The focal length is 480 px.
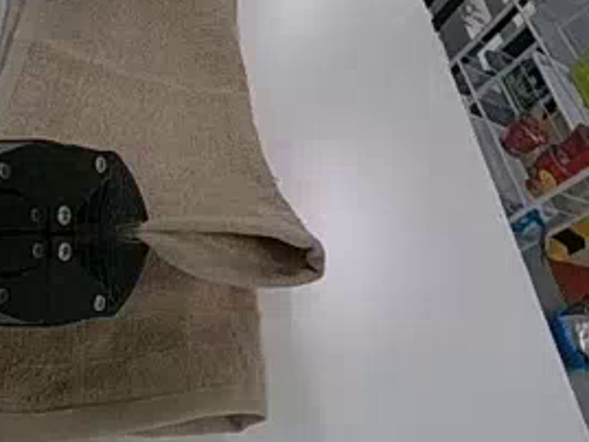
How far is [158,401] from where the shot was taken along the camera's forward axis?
24.2cm

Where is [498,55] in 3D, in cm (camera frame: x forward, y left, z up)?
(258.4, -111.8, 90.8)

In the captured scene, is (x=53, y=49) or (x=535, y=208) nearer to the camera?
(x=53, y=49)

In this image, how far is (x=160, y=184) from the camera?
1.025 ft

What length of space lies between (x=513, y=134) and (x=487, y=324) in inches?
52.70

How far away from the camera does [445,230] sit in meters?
0.465

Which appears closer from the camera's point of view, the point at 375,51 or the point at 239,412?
the point at 239,412

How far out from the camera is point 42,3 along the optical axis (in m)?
0.346

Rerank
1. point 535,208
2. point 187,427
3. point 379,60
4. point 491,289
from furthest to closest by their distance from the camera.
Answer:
point 535,208
point 379,60
point 491,289
point 187,427

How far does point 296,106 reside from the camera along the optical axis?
0.450 meters

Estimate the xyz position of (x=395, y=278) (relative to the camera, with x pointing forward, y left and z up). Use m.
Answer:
(0.397, -0.085, -0.049)

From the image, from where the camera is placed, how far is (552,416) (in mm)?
406

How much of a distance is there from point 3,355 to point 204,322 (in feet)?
0.330

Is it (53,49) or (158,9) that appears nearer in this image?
(53,49)

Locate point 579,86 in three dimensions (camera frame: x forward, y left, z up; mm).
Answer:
(1443, -880, 417)

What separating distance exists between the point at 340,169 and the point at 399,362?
0.581ft

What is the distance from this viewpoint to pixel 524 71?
2.430 m

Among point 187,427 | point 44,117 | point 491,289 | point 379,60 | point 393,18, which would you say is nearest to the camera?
point 187,427

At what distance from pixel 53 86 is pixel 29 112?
0.094 ft

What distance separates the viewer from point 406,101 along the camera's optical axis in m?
0.555

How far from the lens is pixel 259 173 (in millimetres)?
355

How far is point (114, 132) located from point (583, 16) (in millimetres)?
2071

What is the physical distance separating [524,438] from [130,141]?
0.379 m
